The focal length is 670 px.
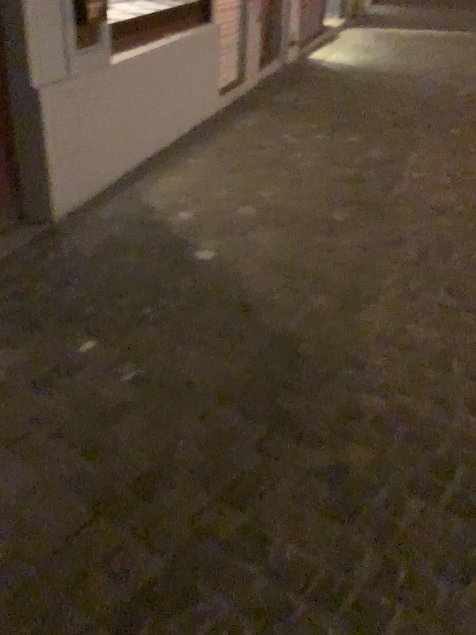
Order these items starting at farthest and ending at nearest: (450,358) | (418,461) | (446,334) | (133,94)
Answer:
(133,94)
(446,334)
(450,358)
(418,461)

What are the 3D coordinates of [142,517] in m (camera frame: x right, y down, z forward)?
(-0.24, 0.50, 1.67)

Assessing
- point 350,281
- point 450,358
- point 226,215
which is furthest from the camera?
point 226,215

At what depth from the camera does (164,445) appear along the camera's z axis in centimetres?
190

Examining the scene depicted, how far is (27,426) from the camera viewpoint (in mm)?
1920

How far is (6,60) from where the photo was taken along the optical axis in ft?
9.33

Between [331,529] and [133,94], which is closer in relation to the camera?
[331,529]

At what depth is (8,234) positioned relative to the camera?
3.02 meters

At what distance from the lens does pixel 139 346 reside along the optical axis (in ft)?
7.69

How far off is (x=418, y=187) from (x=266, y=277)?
1.69m

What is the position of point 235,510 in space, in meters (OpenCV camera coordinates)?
(-0.01, 0.49, 1.71)

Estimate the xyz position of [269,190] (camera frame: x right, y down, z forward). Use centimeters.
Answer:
(18, -73, 383)

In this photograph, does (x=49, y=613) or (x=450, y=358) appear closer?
(x=49, y=613)

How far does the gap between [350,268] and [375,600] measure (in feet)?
5.73

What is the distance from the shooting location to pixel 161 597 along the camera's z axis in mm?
1473

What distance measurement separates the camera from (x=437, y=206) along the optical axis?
3826 millimetres

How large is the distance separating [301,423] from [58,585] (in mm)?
855

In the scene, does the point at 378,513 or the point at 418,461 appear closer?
the point at 378,513

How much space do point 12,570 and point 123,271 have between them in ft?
4.98

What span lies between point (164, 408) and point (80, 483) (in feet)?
1.29

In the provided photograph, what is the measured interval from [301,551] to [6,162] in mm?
2240

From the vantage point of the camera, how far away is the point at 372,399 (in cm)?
216

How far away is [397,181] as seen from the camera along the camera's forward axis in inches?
164
